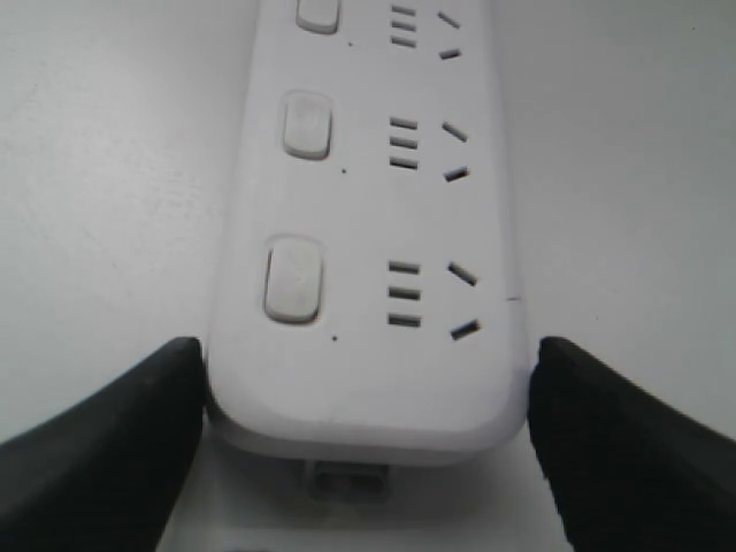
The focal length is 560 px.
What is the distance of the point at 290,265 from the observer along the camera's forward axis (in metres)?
0.124

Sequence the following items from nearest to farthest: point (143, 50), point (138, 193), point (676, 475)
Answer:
1. point (676, 475)
2. point (138, 193)
3. point (143, 50)

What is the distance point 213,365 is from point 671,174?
0.605 feet

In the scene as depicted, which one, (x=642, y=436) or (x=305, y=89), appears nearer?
(x=642, y=436)

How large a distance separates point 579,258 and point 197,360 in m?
0.128

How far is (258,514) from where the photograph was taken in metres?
0.129

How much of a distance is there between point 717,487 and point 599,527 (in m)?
0.030

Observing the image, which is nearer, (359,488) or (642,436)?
(642,436)

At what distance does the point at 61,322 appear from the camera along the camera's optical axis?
5.37 inches

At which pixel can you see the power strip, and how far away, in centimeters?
[368,392], 11.5 centimeters

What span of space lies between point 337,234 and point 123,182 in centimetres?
6.7

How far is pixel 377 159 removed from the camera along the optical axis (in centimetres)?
14.1

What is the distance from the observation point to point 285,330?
118 mm

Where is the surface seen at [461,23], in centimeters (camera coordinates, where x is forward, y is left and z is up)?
(17.0, -2.9, 6.8)

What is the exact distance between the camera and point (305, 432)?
11.2cm

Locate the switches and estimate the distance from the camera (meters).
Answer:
[293, 280], 0.123 meters

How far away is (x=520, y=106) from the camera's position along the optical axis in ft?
0.690

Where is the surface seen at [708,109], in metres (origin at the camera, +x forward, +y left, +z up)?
(0.238, -0.143, 0.059)

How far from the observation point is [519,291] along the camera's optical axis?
0.133 m
